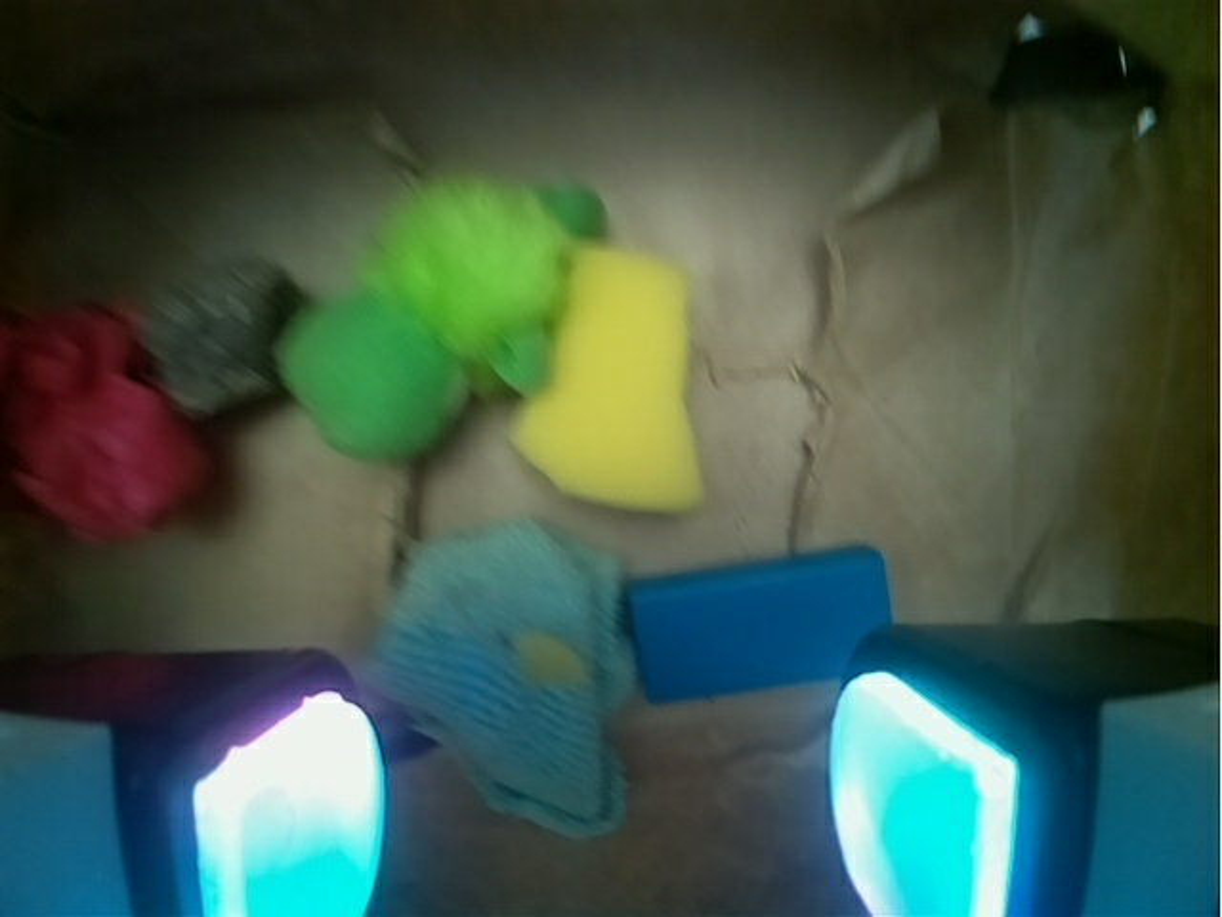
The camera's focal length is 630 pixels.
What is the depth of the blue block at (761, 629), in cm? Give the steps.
True size ≈ 3.0 cm
Edge pixels: (752, 565), (770, 688)
Apparent size = √((770 − 752)² + (688 − 565)²) = 124 px
Distance from the camera = focal length × true size / apparent size = 630 × 3.0 / 124 = 15.2 cm
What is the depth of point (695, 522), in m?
0.162
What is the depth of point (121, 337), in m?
0.122
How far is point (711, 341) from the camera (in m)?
0.157
